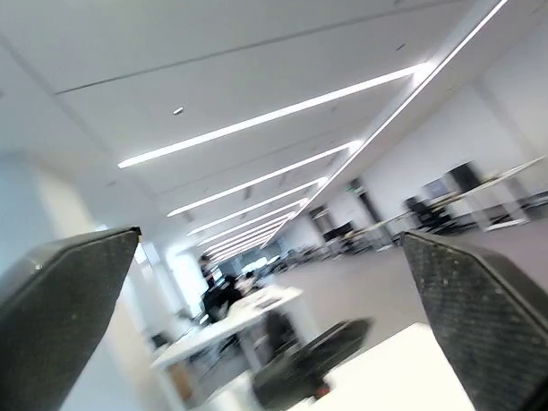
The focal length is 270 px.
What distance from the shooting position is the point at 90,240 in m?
0.069

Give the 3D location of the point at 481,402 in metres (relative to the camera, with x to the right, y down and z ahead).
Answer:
(0.048, 0.046, 0.060)

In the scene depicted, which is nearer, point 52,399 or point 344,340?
point 52,399

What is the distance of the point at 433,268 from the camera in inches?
3.05

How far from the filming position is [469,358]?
65 millimetres

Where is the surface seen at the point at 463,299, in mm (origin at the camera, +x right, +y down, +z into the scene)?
(47, 23, 67)

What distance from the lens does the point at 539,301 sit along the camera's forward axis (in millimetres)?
52

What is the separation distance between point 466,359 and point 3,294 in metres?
0.100

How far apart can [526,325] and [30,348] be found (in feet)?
0.307

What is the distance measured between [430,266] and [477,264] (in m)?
0.017

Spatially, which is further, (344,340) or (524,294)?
(344,340)

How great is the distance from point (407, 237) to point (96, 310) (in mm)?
97

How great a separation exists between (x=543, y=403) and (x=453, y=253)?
3.3 centimetres

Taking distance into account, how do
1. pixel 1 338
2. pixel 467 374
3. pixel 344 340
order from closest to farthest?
pixel 1 338 < pixel 467 374 < pixel 344 340

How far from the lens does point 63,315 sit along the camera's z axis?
0.059 m

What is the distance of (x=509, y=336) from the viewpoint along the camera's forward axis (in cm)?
5.4

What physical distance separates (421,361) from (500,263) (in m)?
0.712

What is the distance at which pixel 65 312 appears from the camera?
0.060 metres

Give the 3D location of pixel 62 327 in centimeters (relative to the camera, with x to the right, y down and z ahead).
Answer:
(-4.6, 2.7, 5.8)

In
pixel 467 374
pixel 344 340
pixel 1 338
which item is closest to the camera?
pixel 1 338

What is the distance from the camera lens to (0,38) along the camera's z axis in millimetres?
1374

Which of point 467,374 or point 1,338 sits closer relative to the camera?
point 1,338

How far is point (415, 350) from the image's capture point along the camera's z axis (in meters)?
0.664
